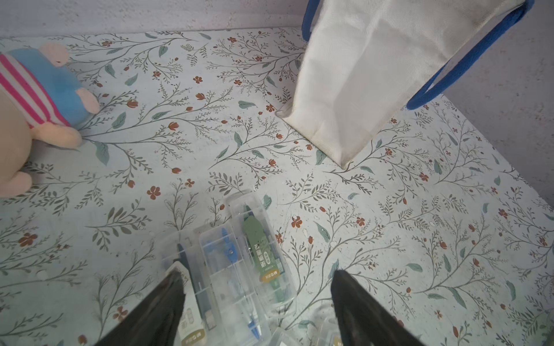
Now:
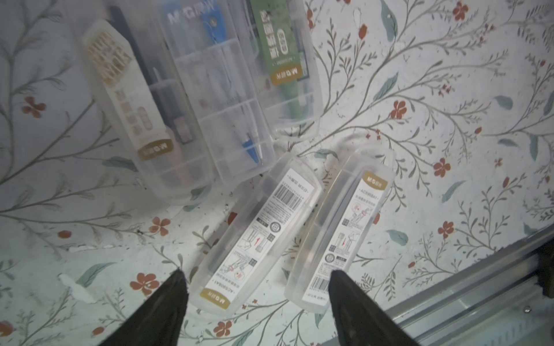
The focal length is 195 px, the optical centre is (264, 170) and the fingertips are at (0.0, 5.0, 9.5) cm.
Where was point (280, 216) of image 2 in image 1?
out of view
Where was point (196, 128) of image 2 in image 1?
[218, 316]
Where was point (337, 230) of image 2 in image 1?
out of view
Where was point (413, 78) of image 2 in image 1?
[348, 261]
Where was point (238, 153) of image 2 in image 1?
[245, 332]
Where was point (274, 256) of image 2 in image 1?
out of view
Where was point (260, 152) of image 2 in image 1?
[260, 330]
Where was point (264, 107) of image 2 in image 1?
[260, 296]
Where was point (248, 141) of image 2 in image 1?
[251, 322]
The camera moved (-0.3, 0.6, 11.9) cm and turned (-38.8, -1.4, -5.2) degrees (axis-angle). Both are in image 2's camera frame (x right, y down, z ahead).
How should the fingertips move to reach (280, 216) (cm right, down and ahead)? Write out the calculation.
Match in image 1: out of view, so can't triangulate
Estimated depth ≈ 14.0 cm
Right of the camera ≈ 1.2 cm
Down from the camera ≈ 3.1 cm
From the fingertips = (right, down, depth) - fingertips = (1.2, 3.1, 14.0) - (0.0, 5.0, 9.5) = (1.2, -1.9, 4.5) cm
Would closing now pinch that exact spot? no
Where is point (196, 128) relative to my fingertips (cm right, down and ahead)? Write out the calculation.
Match in image 1: (218, 316)
Lens distortion: small, but non-square pixels can throw off triangulation
Estimated depth ≈ 12.3 cm
Right of the camera = (x - centre x) × depth / focal length = (196 - 264) × 12.3 / 195 = -4.3 cm
Down from the camera = (y - centre y) × depth / focal length = (128 - 170) × 12.3 / 195 = -2.6 cm
From the fingertips = (right, down, depth) - fingertips = (-4.3, -2.6, 12.3) - (0.0, 5.0, 9.5) = (-4.3, -7.6, 2.8) cm
Would closing now pinch that exact spot? no
